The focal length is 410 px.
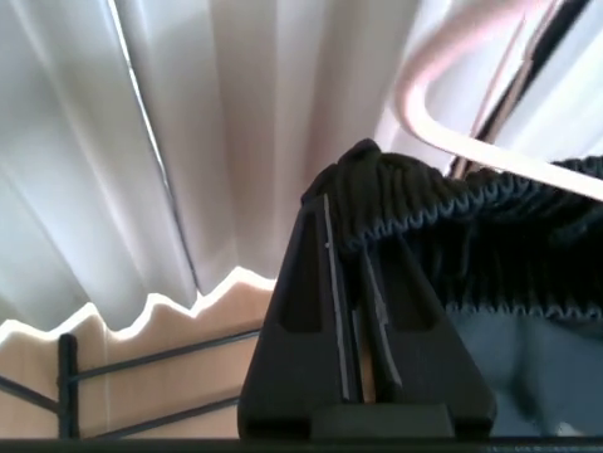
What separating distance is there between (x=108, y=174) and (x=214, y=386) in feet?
2.13

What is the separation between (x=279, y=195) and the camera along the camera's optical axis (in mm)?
980

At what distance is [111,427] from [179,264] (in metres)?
0.44

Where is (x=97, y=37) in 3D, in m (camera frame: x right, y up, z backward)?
(-0.272, 0.252, -0.551)

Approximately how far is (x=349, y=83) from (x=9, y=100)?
53.7 centimetres

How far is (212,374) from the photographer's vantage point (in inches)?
44.90

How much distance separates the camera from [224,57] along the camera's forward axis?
0.66 metres

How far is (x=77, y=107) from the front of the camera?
2.065 feet

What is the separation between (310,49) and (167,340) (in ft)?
2.94

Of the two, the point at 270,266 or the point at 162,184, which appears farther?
the point at 270,266

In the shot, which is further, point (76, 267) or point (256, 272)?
point (256, 272)

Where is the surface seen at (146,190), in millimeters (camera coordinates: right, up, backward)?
(-309, 71, -825)

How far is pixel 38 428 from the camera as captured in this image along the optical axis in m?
1.03

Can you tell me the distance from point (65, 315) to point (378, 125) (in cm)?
97.5

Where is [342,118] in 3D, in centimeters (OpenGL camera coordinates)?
(8.3, 22.1, -84.9)

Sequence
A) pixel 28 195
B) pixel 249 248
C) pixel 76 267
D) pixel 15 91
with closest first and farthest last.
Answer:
pixel 15 91 < pixel 28 195 < pixel 76 267 < pixel 249 248

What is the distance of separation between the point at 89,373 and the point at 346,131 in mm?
921

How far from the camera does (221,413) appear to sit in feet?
3.56

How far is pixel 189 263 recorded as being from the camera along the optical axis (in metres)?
1.08

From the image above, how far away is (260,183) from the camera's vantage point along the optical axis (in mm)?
939

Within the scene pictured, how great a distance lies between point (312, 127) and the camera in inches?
34.19

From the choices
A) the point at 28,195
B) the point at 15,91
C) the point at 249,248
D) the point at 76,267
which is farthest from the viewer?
the point at 249,248
